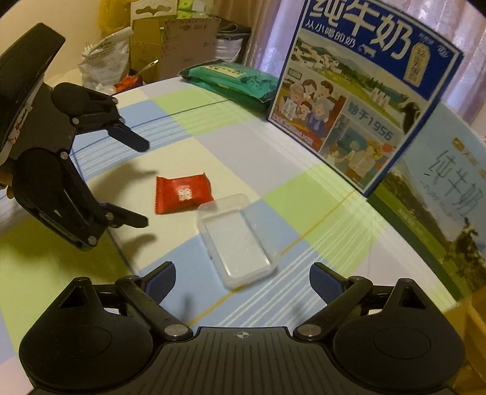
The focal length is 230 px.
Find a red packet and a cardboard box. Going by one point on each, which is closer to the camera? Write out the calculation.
Red packet: pixel (176, 194), depth ≈ 23.8 cm
Cardboard box: pixel (186, 43), depth ≈ 86.8 cm
Depths: 23.8 < 86.8
Answer: red packet
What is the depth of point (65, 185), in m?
0.131
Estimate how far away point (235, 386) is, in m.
0.038
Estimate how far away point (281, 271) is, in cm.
22.9
